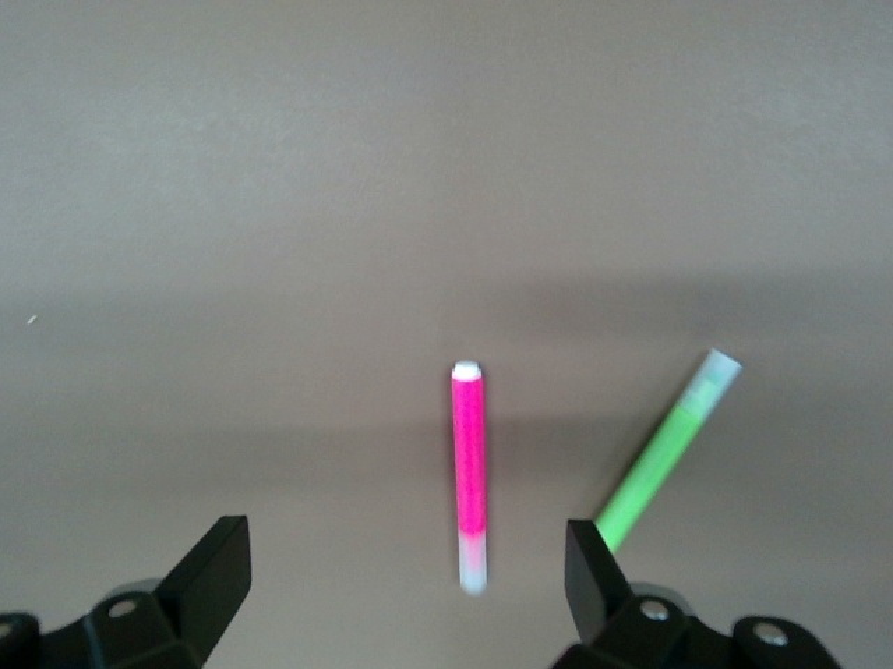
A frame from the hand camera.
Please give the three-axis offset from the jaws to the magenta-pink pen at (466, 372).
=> Right by 20mm, then up by 28mm, then forward by 115mm
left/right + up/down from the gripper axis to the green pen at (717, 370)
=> Right by 148mm, then up by 30mm
